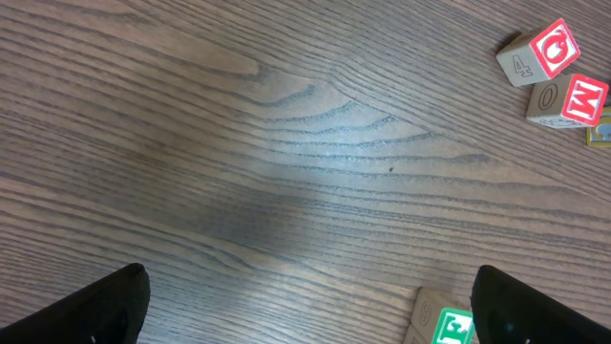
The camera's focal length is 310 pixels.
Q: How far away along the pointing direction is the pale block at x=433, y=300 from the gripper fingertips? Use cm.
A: 9.2 centimeters.
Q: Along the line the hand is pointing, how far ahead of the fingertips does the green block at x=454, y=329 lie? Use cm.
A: 7.5 centimeters.
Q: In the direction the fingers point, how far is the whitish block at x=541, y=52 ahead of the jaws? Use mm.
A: 150 millimeters.
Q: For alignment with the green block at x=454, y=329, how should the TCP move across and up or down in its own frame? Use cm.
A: 10.4 centimeters right, then 12.1 centimeters down.
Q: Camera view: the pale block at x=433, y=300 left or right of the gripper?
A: Right.
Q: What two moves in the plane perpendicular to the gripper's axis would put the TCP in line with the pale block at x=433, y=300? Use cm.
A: 9.4 centimeters right, then 11.2 centimeters down.
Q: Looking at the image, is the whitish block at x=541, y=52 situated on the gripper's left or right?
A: Right.
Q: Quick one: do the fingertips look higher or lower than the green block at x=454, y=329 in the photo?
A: Higher.
